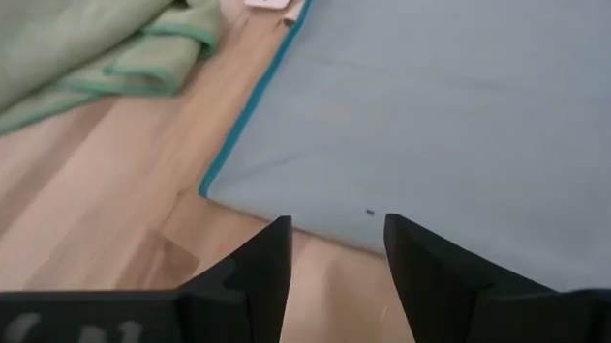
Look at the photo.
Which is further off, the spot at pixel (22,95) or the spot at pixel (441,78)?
The spot at pixel (22,95)
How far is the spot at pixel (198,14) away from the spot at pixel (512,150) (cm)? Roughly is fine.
21 cm
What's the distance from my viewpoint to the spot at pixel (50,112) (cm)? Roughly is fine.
23 cm
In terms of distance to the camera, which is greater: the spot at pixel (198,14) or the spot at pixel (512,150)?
The spot at pixel (198,14)
